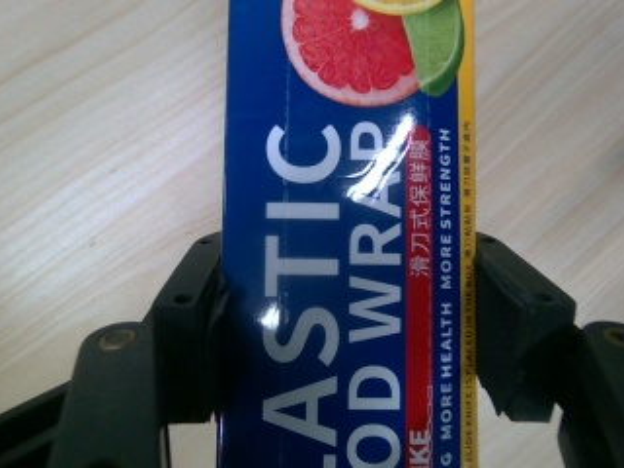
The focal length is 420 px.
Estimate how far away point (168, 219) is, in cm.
21.0
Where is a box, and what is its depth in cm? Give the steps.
Location: (348, 394)
Endpoints: (223, 234), (472, 234)
Span in the image = 472 - 223 = 249 px
Physical span ≈ 5.1 cm
Distance = focal length × physical span / span in the image = 420 × 5.1 / 249 = 8.6 cm
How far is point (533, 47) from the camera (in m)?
0.243
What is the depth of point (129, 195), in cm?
20.5
